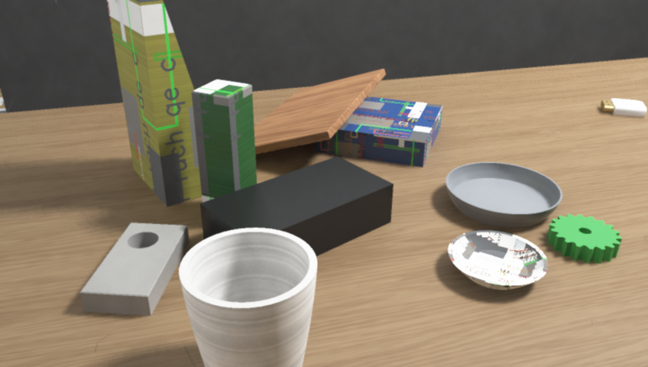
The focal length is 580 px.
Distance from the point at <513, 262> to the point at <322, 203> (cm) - 11.3 centimeters
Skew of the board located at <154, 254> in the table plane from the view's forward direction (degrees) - 5°
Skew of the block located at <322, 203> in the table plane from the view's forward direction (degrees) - 50°
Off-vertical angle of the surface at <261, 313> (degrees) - 3°
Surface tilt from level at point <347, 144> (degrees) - 90°
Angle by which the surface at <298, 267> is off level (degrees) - 85°
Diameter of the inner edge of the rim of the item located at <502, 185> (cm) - 7.2 centimeters
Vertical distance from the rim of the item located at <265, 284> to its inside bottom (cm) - 5.1 centimeters
